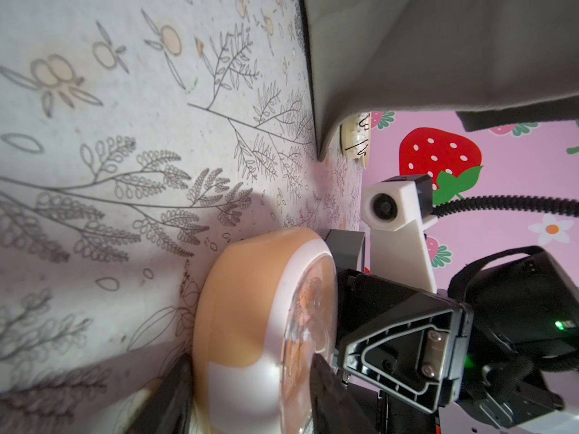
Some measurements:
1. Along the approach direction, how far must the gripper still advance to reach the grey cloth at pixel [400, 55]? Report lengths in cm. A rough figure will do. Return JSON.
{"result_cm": 16}
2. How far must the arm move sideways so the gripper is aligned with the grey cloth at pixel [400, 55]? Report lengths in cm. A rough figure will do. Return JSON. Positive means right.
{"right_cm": 11}
